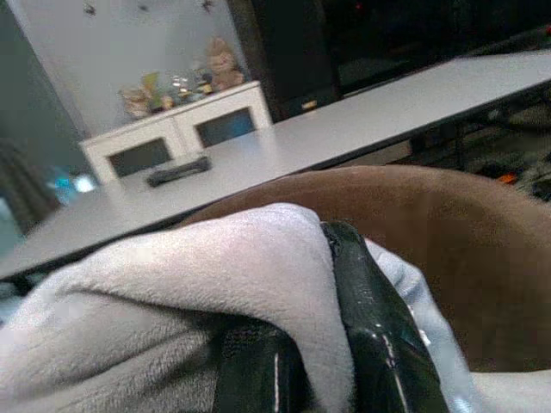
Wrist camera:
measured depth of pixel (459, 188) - 57.7cm
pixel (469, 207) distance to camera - 54.4cm
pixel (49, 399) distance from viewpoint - 6.2cm
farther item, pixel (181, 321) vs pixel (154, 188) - pixel (154, 188)
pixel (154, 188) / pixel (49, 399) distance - 101.6cm
